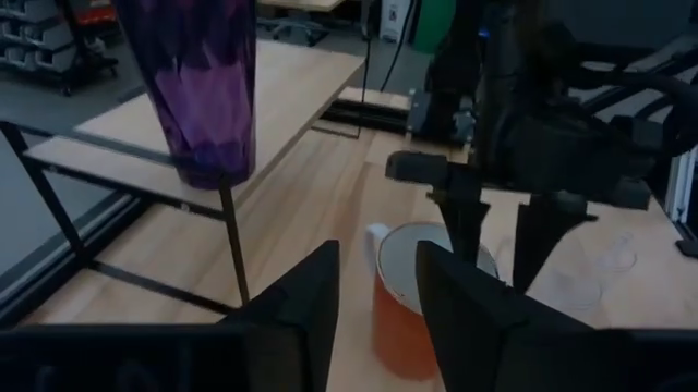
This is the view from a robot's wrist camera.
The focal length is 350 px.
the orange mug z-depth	252 millimetres
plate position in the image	not in view
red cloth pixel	red cloth not found
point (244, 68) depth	235 millimetres
